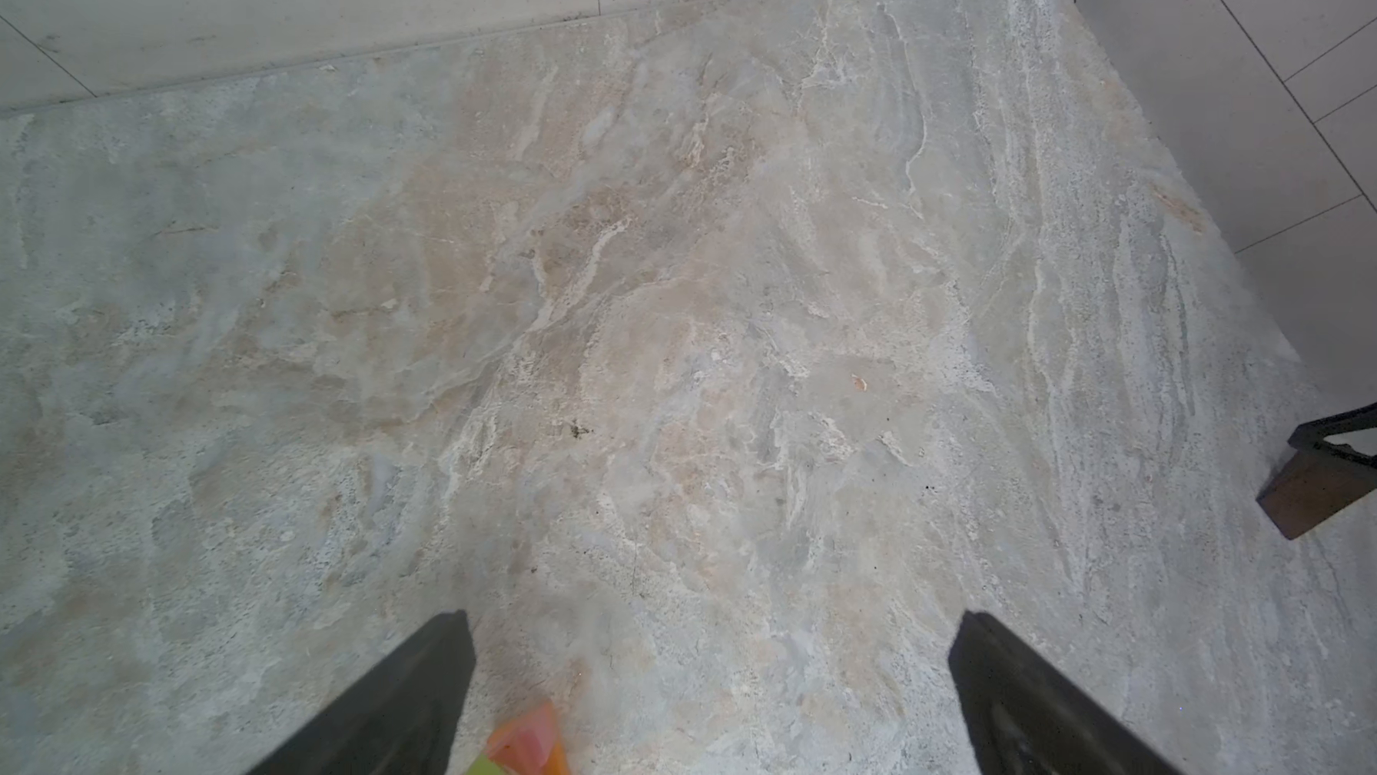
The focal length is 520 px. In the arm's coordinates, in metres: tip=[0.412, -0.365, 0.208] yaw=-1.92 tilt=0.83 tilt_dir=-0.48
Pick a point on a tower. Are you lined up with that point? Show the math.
Tower: pixel (527, 743)
Spot straight below the gripper: (654, 583)
Gap right in the image ≈ -0.052 m
Gap up in the image ≈ -0.054 m
Image right, in the arm's axes = (cos(yaw), sin(yaw)) = (cos(-1.92), sin(-1.92)) = (-0.342, -0.940)
Image up, in the arm's axes = (-sin(yaw), cos(yaw)) = (0.940, -0.342)
Move = gap right · image right + gap up · image up = -0.052 · (-0.342, -0.940) + (-0.054) · (0.940, -0.342) = (-0.033, 0.067) m
New position = tip + move = (0.412, -0.365) + (-0.033, 0.067) = (0.379, -0.298) m
Length of the move = √((-0.033)² + 0.067²) = 0.075 m
Lined up (within 0.02 m)? 0.075 ≥ 0.02, so no
